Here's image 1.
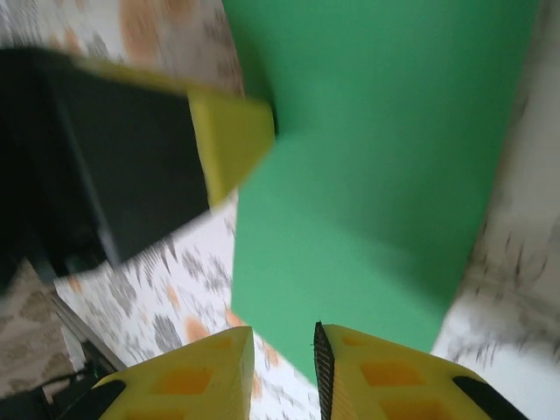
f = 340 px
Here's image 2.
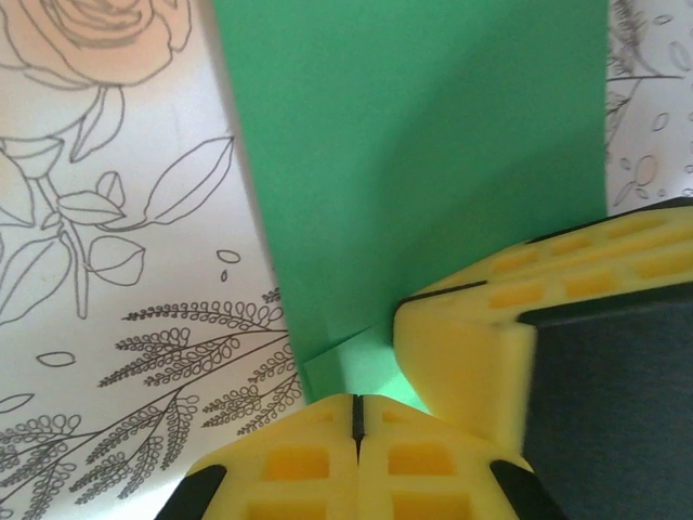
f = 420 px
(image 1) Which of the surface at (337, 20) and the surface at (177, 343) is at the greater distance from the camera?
surface at (177, 343)
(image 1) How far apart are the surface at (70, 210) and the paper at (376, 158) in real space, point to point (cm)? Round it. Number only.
9
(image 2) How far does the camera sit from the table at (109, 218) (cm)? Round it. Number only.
7
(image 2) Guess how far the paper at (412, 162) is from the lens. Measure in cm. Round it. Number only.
9
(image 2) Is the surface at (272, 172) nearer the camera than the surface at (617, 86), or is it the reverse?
surface at (272, 172)
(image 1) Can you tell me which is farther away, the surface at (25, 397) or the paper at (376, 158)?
surface at (25, 397)
